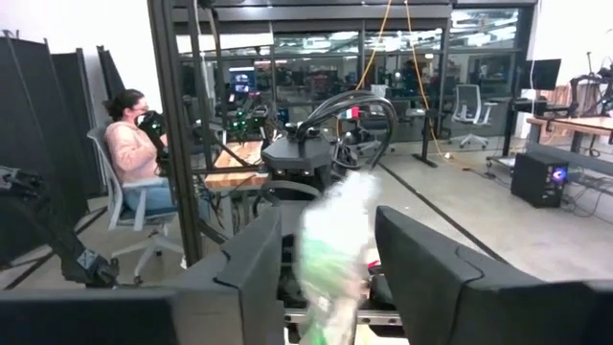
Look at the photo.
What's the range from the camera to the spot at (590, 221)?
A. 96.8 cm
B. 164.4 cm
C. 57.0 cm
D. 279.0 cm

D.

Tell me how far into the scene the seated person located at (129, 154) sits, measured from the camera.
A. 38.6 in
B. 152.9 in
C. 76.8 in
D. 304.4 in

C.

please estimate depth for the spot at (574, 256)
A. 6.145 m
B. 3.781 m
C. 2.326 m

C.

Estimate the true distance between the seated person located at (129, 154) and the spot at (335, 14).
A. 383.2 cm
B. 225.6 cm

A.

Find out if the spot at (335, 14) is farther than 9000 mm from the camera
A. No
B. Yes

A.

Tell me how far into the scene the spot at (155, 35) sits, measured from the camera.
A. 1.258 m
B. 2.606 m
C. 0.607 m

C.

